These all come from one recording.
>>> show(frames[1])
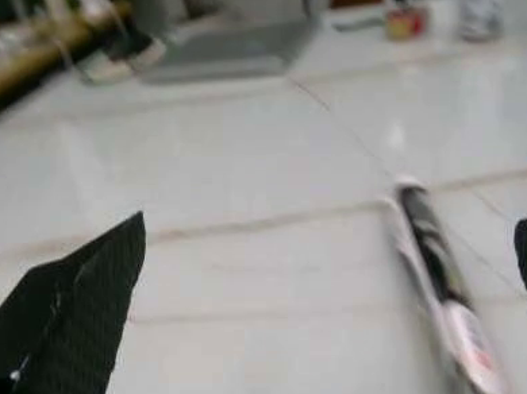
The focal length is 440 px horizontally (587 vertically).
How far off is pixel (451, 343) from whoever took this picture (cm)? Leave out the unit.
23.4
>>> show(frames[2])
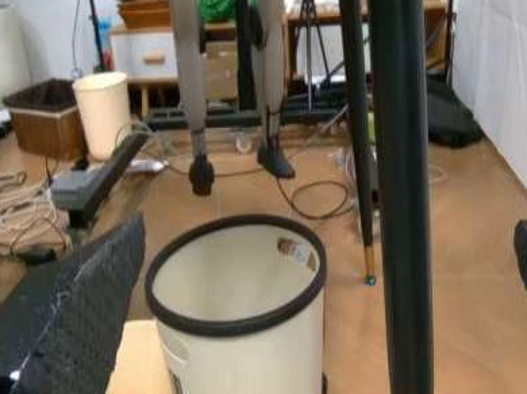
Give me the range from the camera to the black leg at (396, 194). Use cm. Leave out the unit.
39.7
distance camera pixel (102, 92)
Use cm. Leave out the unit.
207.7
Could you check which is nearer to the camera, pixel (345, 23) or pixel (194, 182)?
pixel (345, 23)
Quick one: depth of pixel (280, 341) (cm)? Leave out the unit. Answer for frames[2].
47.0
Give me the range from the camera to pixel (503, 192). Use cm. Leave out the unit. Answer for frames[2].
158.3
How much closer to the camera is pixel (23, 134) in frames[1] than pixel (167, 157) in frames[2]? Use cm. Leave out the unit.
134.6
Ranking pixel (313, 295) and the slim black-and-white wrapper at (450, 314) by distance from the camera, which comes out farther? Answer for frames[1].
pixel (313, 295)
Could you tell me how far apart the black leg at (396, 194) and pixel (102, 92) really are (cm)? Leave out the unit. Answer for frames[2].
192.4
